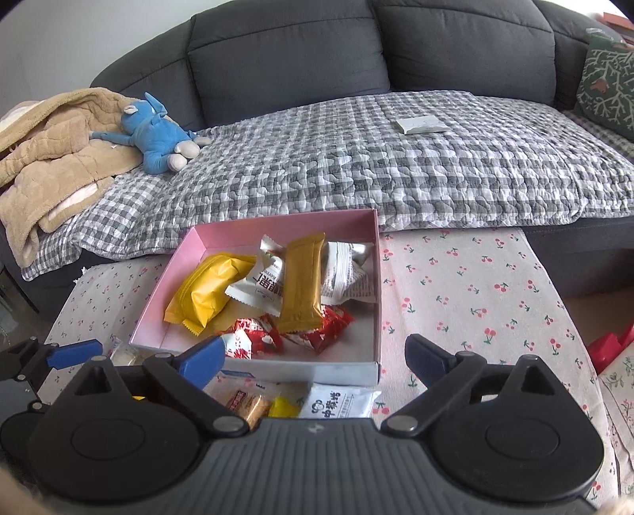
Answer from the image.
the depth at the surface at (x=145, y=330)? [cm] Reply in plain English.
The surface at (x=145, y=330) has a depth from the camera of 28.3 cm.
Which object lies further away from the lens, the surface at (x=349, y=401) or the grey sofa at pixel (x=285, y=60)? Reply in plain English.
For the surface at (x=349, y=401) versus the grey sofa at pixel (x=285, y=60), the deeper object is the grey sofa at pixel (x=285, y=60).
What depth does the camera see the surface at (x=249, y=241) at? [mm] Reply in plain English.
The surface at (x=249, y=241) appears at a camera distance of 391 mm.
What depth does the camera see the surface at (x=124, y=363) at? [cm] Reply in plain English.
The z-distance from the camera to the surface at (x=124, y=363) is 28.4 cm.
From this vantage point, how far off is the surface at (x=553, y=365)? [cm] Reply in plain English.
The z-distance from the camera to the surface at (x=553, y=365) is 19.7 cm.
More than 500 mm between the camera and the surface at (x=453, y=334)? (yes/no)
no
